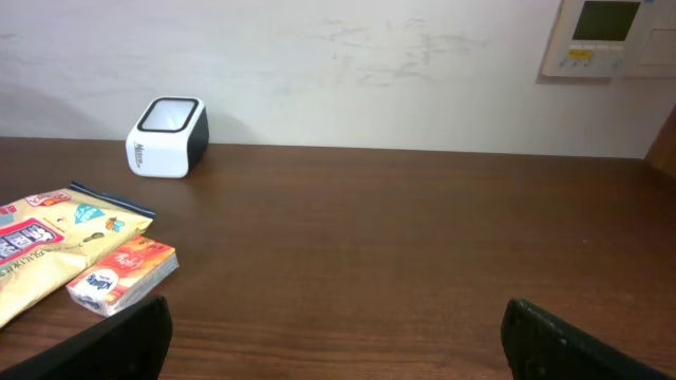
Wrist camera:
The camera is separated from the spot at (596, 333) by 0.29 m.
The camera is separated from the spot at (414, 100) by 0.59 m.
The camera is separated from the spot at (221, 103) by 0.60 m.
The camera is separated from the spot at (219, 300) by 0.31 m.
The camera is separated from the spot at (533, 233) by 0.42 m.
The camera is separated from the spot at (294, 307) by 0.31 m.
